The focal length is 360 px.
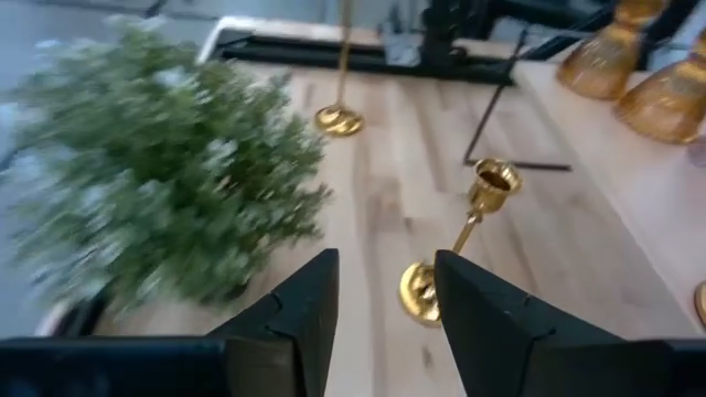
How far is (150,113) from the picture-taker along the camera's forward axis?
159mm

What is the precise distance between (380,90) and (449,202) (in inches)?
9.87

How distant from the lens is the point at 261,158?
19.0cm

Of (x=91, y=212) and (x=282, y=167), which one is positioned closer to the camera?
(x=91, y=212)

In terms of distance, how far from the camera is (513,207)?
1.444 ft

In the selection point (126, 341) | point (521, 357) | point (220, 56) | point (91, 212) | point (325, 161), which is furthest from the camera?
point (220, 56)

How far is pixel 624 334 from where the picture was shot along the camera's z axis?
0.340 meters

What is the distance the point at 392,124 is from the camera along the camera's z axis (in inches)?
20.87

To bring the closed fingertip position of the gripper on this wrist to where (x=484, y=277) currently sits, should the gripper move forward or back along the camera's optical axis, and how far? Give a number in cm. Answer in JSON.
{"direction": "back", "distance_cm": 2.4}

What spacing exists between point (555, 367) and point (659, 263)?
218mm

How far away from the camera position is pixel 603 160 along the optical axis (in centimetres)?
27.1

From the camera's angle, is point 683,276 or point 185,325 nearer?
point 683,276

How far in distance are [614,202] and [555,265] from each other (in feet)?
0.538

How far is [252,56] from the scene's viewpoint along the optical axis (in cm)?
60.2

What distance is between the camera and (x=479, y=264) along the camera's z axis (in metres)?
0.378

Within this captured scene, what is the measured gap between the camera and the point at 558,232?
421 mm

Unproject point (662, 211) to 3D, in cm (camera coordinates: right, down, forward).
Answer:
(20.5, 0.6, 23.7)

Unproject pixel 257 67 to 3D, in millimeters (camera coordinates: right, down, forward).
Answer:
(-165, -225, 596)

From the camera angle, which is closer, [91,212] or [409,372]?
[91,212]

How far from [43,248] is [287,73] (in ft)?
1.598

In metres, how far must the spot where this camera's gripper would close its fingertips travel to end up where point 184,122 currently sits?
0.118

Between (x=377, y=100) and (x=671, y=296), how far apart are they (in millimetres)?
449

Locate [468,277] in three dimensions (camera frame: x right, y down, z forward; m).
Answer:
(0.027, 0.018, 0.085)

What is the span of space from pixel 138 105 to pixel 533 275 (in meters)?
0.377

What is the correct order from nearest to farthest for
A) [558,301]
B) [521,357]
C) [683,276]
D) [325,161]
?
1. [521,357]
2. [683,276]
3. [558,301]
4. [325,161]

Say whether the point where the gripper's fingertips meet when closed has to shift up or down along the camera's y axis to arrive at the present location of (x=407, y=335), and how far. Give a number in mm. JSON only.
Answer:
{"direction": "down", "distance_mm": 100}

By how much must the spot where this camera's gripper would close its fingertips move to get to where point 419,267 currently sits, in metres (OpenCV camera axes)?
(0.054, 0.047, 0.248)
